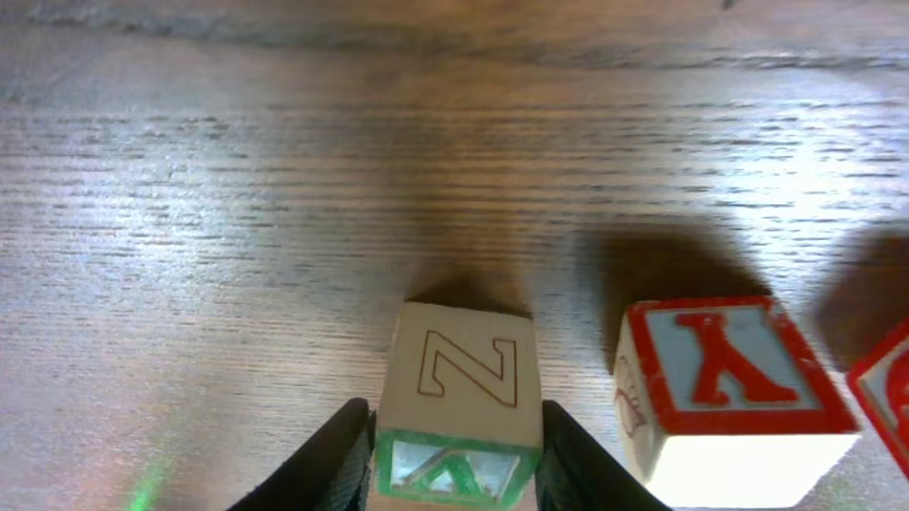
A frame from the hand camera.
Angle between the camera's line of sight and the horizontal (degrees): 47
